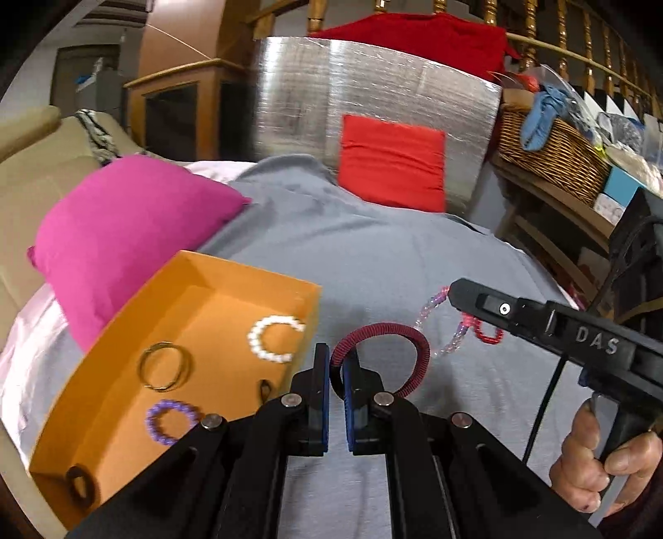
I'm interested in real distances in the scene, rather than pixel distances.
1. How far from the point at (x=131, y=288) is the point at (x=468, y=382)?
They're about 44 cm apart.
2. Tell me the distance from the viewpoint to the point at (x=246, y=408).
Around 22 cm.
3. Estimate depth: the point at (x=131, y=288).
Somewhere near 25 cm.
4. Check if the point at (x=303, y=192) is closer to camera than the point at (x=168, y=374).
nope
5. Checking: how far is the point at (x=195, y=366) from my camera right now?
About 24 cm.
